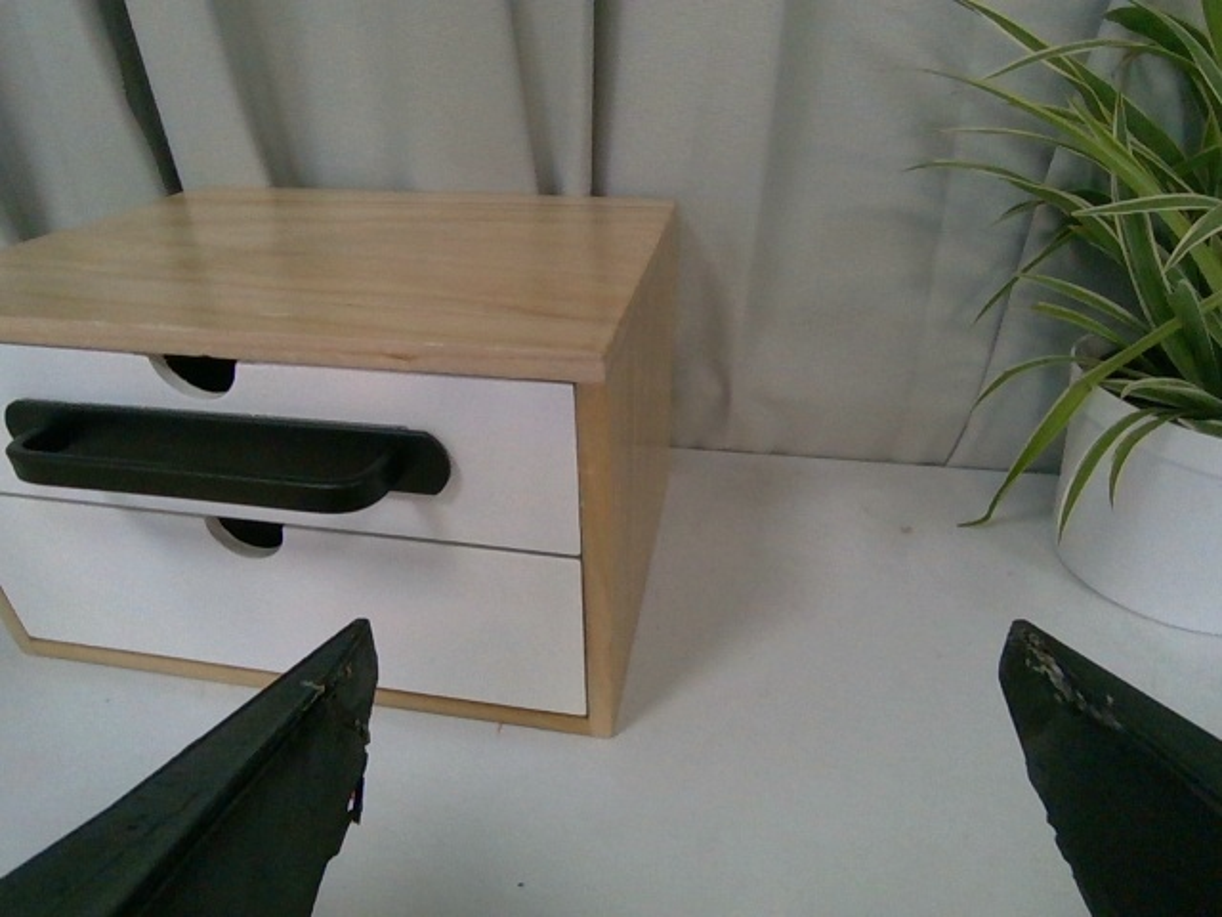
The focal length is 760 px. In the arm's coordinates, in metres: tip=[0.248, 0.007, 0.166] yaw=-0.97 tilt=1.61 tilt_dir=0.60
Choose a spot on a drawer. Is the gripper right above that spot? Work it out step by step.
Drawer: pixel (495, 432)
Where the gripper would land: below the picture
Error right in the picture ~ -0.055 m
Error up in the picture ~ 0.188 m
Picture right, in the arm's axes = (cos(yaw), sin(yaw)) = (cos(-0.97), sin(-0.97)) = (0.565, -0.825)
Picture up, in the arm's axes = (-sin(yaw), cos(yaw)) = (0.825, 0.565)
Move = error right * picture right + error up * picture up = -0.055 * (0.565, -0.825) + 0.188 * (0.825, 0.565) = (0.124, 0.152) m
New position = tip + move = (0.248, 0.007) + (0.124, 0.152) = (0.372, 0.159) m
Distance to move = sqrt(0.124**2 + 0.152**2) = 0.196 m
Lined up (within 0.02 m)? 0.196 >= 0.02, so no
